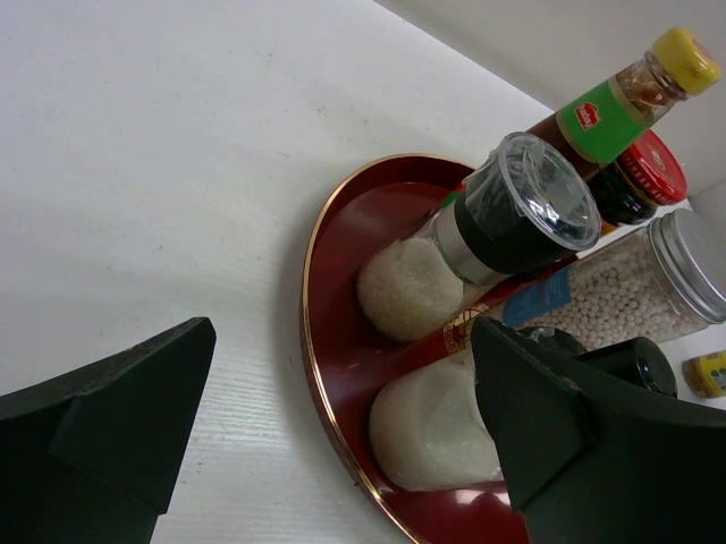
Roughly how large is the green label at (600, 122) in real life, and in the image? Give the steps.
Real size: about 3.7 cm
Opposite edges: (581, 97), (622, 151)
Size in the image = sqrt((622 - 581)^2 + (151 - 97)^2) = 68 px
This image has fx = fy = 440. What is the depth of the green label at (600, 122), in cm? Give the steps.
Depth = focal length * real size / size in the image = 440 * 3.7 / 68 = 23.9 cm
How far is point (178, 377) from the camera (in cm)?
12.3
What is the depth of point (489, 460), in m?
0.200
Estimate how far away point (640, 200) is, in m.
0.275
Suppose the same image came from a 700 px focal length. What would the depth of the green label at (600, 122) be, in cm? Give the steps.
Depth = focal length * real size / size in the image = 700 * 3.7 / 68 = 38.1 cm
